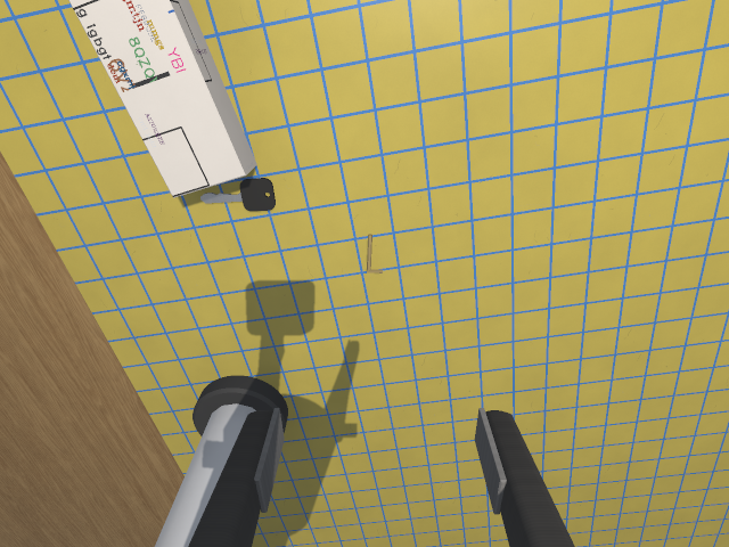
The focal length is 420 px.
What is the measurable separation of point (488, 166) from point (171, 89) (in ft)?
0.715

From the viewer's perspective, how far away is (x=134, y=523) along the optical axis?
1.620 m

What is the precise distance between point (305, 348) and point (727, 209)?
1.183 feet

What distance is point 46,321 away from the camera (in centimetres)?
118.1

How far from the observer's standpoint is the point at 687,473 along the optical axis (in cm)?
46.5

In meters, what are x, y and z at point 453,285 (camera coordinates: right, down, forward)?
(0.076, 0.010, 0.354)

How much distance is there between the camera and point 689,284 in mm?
353

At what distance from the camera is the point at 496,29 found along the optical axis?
0.875 ft

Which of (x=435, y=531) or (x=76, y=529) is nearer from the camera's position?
(x=435, y=531)

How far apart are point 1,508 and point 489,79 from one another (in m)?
2.205

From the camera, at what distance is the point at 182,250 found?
0.340 m

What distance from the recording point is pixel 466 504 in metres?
0.492

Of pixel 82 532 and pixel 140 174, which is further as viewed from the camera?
pixel 82 532

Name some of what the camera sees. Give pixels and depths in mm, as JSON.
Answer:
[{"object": "box", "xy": [169, 89], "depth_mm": 253}, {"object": "hex key", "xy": [369, 256], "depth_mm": 339}]

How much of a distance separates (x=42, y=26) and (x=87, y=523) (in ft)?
6.454

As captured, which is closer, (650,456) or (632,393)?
(632,393)

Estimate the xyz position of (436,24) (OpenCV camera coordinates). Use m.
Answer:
(0.046, -0.159, 0.266)

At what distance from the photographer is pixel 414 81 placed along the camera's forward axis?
28.1 cm
